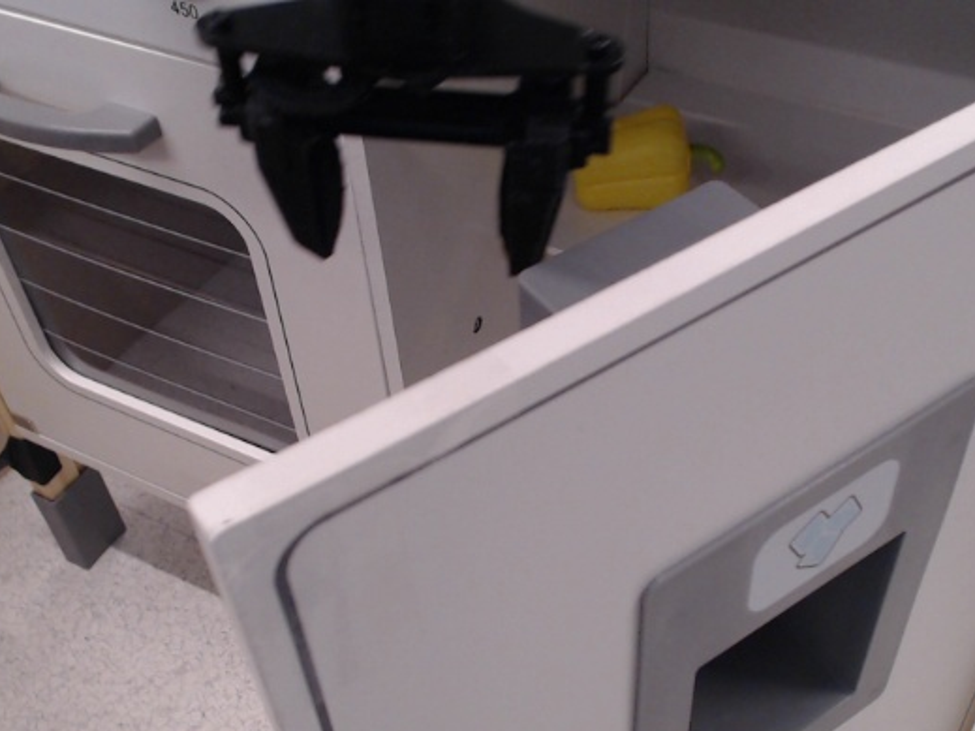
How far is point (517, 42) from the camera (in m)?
0.28
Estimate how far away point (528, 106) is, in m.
0.28
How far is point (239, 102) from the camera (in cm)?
28.9
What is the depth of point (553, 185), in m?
0.29
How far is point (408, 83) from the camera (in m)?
0.27
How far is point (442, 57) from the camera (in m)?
0.27
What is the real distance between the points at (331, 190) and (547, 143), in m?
0.07
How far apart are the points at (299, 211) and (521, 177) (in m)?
0.06
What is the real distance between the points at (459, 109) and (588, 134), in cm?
3.3
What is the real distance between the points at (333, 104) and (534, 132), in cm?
5.2
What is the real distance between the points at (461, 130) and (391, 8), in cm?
4.1
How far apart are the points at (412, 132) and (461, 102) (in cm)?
1.5
